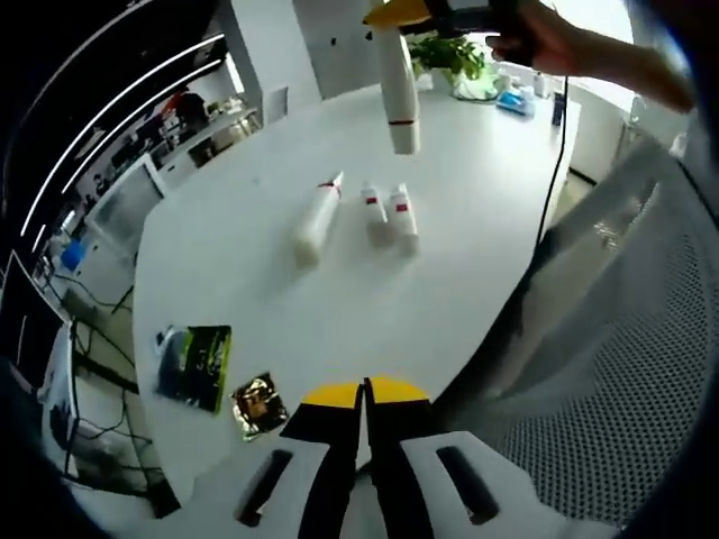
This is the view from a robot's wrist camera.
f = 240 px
Taking depth into account, the white table at (281, 304) and the surface at (230, 162) are 0.713m apart.
Between the surface at (412, 328) and the white table at (281, 304), the lens is nearest to the surface at (412, 328).
The distance from the camera to the surface at (220, 109) comes out to 3.544m.
In camera coordinates, the surface at (347, 335) has a depth of 0.239m.
Measured from the camera, the surface at (226, 157) is 0.769m away.
The surface at (214, 179) sits deeper in the scene than the surface at (410, 176), by 0.252m.
The scene depth at the surface at (230, 162) is 0.702m.
The segment joining the surface at (226, 157) and the surface at (410, 176) has a length of 0.794m.
